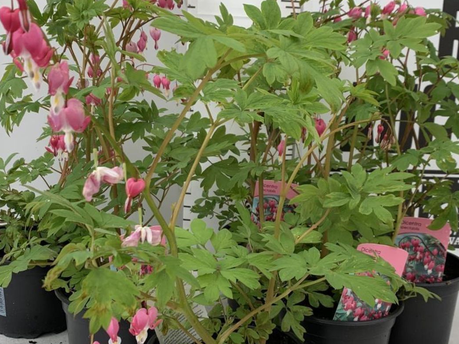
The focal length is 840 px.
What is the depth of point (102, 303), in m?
0.698
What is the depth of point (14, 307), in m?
1.227
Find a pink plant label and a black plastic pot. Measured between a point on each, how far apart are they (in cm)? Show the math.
Pink plant label: pixel (355, 303), depth ~ 105.8 cm
Black plastic pot: pixel (428, 318), depth ~ 121.0 cm
Offset across the image ~ 13.0 cm
Depth offset = 121.0 - 105.8 = 15.2 cm
Total distance = sqrt(offset across the image**2 + depth offset**2) = sqrt(13.0**2 + 15.2**2) = 20.0 cm
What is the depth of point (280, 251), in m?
0.880
